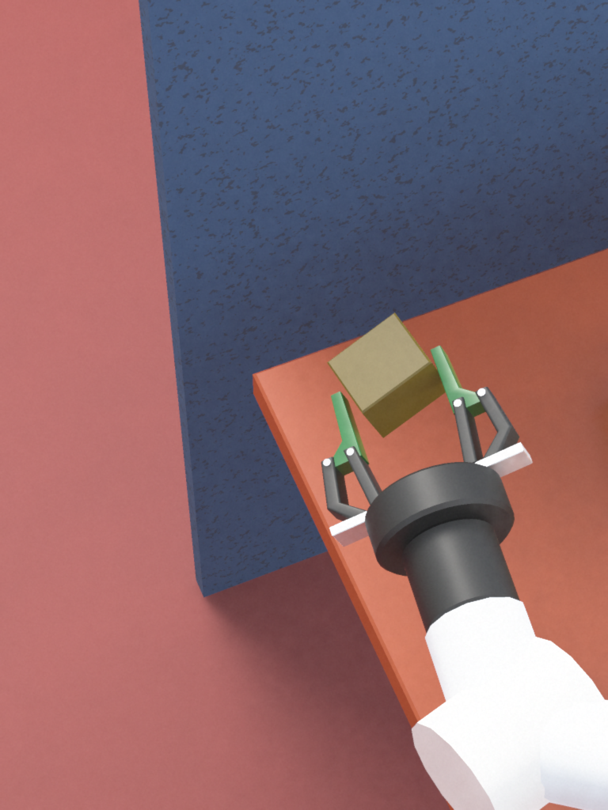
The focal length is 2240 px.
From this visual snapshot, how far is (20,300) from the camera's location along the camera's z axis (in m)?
2.28

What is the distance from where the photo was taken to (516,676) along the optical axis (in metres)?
1.17

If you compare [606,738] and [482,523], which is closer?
[606,738]

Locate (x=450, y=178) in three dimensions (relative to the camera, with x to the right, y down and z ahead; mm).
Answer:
(110, -171, 1682)

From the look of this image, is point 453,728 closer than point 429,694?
Yes

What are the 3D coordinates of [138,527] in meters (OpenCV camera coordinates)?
(-0.158, 0.117, 2.147)

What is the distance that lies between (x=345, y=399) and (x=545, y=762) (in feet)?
0.88

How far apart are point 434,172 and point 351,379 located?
41.3 cm

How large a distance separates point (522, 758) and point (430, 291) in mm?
719

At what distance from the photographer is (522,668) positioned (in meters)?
1.17

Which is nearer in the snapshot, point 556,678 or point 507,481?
point 556,678

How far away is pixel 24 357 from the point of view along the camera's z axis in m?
2.25

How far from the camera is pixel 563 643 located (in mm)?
1426

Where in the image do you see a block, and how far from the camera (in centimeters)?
[388,375], 128.4 centimeters

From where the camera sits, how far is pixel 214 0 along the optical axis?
4.608ft

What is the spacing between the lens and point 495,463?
1.25 m

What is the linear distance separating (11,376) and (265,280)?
0.60 metres

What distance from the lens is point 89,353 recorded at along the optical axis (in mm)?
2247
